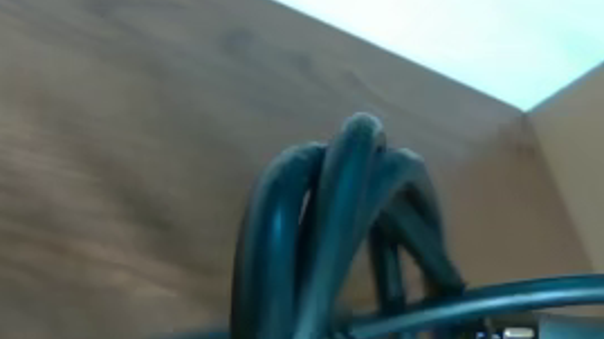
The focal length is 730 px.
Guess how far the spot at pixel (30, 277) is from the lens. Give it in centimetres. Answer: approx. 42 cm
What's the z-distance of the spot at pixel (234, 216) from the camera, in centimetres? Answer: approx. 56 cm
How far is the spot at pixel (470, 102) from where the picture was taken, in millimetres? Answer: approx. 975 mm
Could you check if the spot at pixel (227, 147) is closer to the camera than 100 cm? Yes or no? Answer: yes
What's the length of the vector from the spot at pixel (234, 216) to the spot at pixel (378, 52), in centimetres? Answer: approx. 38 cm
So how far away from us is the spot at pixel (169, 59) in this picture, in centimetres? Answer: approx. 61 cm
